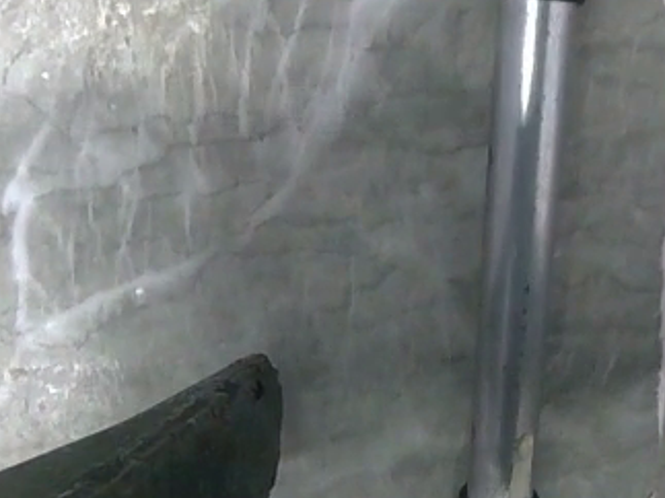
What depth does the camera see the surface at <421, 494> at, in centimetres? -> 16.7 centimetres.
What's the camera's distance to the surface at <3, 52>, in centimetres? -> 14.2 centimetres.
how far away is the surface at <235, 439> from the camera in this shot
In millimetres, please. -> 133 millimetres.
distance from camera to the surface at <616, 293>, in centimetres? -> 15.6 centimetres.
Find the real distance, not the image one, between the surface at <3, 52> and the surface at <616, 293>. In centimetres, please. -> 10.5 centimetres.
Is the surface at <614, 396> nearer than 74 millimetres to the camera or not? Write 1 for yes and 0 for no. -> 0
